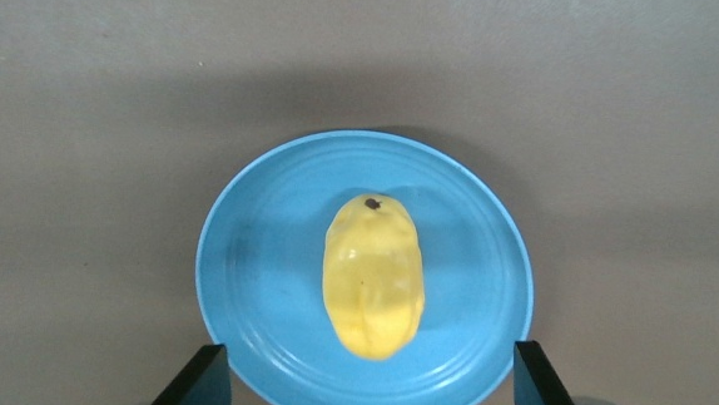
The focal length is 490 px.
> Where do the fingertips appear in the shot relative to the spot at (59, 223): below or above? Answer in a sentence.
In the shot, the fingertips are below the spot at (59, 223).
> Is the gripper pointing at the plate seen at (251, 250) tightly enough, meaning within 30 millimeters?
no
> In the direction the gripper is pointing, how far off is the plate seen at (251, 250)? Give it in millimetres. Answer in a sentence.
I'd say 132 millimeters.
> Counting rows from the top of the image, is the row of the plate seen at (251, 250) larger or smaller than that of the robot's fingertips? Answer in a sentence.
The row number is smaller for the plate seen at (251, 250).
